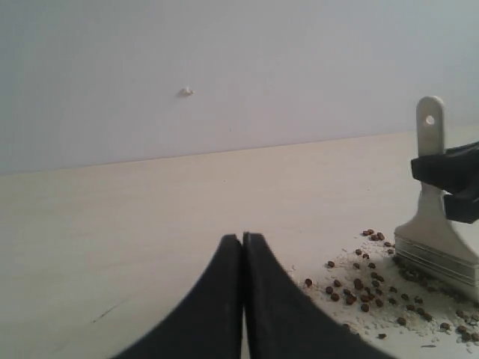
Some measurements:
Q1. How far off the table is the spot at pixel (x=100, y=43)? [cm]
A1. approximately 20.8cm

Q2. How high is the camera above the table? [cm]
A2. approximately 29.2cm

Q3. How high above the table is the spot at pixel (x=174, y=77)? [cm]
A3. approximately 15.1cm

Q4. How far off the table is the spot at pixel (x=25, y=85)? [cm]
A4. approximately 14.9cm

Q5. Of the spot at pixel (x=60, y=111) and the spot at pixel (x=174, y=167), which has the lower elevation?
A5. the spot at pixel (x=174, y=167)

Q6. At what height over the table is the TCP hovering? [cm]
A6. approximately 21.2cm

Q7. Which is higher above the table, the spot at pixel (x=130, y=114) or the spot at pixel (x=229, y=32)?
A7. the spot at pixel (x=229, y=32)

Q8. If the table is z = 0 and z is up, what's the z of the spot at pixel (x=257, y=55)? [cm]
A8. approximately 18.4cm

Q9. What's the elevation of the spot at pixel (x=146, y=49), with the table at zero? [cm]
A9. approximately 19.8cm

